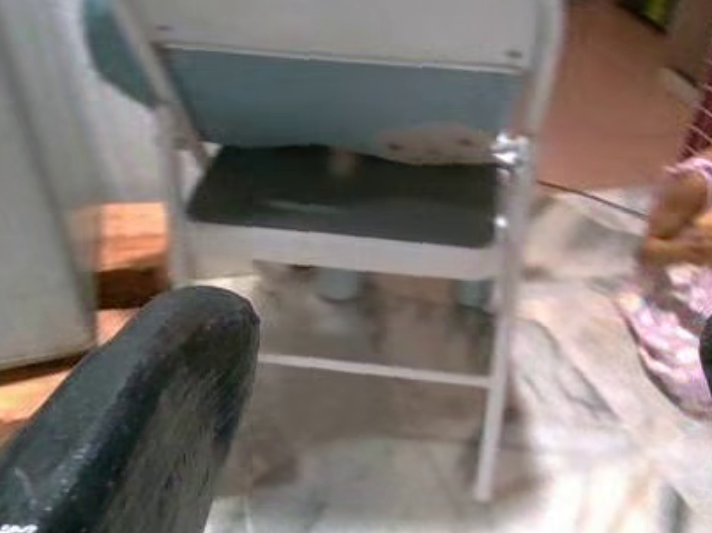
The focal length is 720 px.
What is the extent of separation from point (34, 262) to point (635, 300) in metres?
0.968

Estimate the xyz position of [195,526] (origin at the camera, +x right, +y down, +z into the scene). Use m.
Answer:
(-0.019, 0.032, 0.087)

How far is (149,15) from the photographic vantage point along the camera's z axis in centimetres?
70.9

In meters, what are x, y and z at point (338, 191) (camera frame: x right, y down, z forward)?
(-0.020, -0.090, 0.867)

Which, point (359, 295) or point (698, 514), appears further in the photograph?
point (359, 295)

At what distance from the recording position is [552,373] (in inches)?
45.15

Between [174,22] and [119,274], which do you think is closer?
[174,22]

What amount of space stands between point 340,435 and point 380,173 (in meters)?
0.399

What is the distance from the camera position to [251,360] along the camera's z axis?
103 mm

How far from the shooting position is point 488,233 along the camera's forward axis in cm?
80.7

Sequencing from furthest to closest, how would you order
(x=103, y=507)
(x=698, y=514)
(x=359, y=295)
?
(x=359, y=295), (x=698, y=514), (x=103, y=507)

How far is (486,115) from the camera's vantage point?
80.5 centimetres

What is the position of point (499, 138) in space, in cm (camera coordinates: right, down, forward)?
(17.1, -15.3, 84.6)

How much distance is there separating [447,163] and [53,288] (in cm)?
49.3

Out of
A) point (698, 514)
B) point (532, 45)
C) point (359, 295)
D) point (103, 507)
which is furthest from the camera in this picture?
point (359, 295)

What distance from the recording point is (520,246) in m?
0.817

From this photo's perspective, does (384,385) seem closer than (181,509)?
No

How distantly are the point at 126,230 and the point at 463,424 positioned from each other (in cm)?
59.1

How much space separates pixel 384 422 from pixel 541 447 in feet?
0.777

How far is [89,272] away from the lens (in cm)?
95.4

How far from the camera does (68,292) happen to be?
865 mm

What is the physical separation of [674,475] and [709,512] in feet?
0.227

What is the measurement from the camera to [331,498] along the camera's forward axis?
0.964 meters
